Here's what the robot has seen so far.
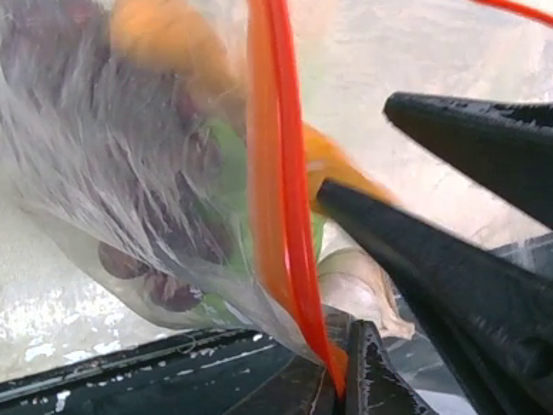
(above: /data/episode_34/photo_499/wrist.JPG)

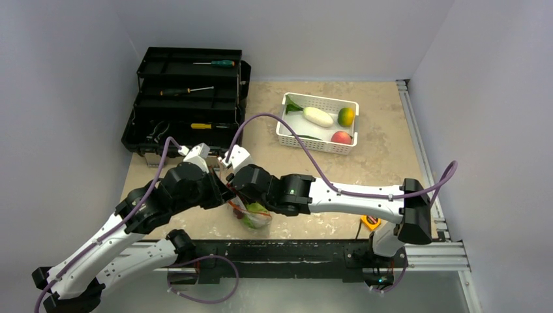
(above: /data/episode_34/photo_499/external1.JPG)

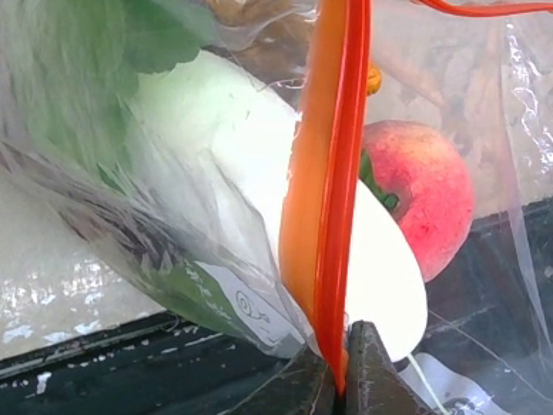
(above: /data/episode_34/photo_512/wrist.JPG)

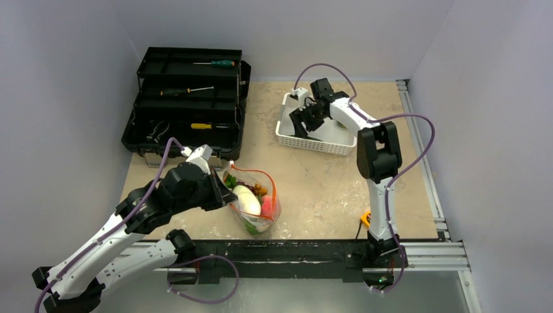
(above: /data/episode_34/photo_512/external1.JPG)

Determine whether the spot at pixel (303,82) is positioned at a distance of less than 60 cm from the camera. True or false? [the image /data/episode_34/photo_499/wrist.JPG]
true
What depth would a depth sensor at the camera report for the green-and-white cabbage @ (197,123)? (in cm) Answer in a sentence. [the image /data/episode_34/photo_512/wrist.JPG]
The green-and-white cabbage @ (197,123) sits 18.9 cm from the camera.
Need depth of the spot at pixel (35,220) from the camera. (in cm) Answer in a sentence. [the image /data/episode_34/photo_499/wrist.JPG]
In camera coordinates, the spot at pixel (35,220) has a depth of 31.7 cm.
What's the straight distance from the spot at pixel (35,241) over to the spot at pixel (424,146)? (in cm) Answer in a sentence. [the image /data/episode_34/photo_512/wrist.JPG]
The estimated distance from the spot at pixel (424,146) to the spot at pixel (35,241) is 19.4 cm.
